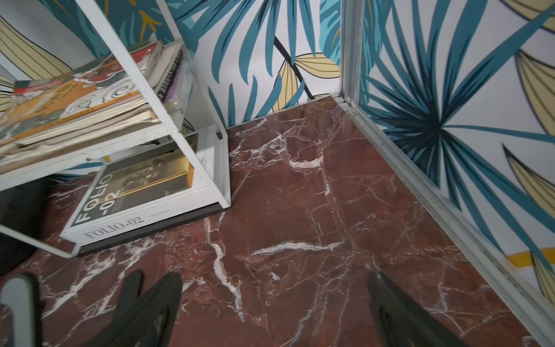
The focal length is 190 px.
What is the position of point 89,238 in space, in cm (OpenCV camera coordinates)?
(-32.3, 11.3, 34.3)

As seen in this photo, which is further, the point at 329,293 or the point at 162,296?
the point at 329,293

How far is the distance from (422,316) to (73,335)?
421 mm

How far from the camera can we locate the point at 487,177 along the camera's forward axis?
9.91 inches

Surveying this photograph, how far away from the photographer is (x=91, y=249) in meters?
0.346

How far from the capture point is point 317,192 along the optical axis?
32.9 centimetres

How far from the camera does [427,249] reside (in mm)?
242

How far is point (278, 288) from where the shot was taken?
251 millimetres

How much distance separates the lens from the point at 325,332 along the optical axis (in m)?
0.214

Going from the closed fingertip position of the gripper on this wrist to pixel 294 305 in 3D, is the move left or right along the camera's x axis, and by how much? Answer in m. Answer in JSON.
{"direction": "right", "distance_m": 0.026}

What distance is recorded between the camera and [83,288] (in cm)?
31.3

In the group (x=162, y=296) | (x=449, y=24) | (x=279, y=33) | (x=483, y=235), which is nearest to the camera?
(x=162, y=296)

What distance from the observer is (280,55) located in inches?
18.19

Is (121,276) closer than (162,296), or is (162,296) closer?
(162,296)

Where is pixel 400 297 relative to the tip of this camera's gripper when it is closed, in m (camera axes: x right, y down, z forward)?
(0.048, -0.005, -0.021)

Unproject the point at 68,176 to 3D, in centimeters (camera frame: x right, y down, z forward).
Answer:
(-57.3, 1.7, 54.6)

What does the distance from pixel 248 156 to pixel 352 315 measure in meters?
0.309

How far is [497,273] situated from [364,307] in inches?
6.00

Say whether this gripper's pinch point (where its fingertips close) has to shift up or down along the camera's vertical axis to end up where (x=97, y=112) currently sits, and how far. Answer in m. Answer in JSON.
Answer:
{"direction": "up", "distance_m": 0.106}

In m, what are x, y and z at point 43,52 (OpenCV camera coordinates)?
(-0.450, -0.214, 0.380)

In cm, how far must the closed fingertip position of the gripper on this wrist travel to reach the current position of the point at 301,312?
17.4

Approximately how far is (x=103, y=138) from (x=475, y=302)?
1.419 feet

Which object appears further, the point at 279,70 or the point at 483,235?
the point at 279,70

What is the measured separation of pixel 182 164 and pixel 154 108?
0.185 meters

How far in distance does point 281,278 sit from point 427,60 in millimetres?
360

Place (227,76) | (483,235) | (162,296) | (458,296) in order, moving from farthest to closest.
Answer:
(227,76) > (483,235) > (458,296) > (162,296)

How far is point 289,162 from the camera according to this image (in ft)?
1.267
